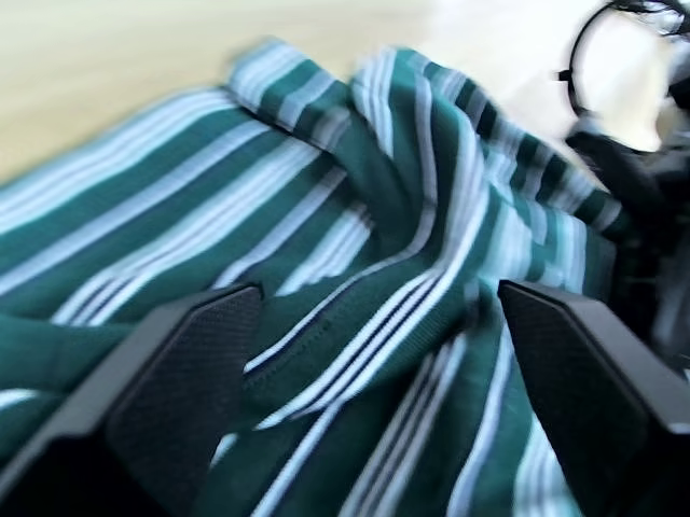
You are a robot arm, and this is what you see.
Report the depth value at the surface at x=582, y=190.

Around 18.0cm.

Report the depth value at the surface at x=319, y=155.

Around 15.4cm.

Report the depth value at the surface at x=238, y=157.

Around 14.1cm.

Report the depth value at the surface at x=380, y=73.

Around 16.3cm.

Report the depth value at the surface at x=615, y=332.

Around 6.3cm.

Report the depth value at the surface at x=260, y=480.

Around 8.9cm.

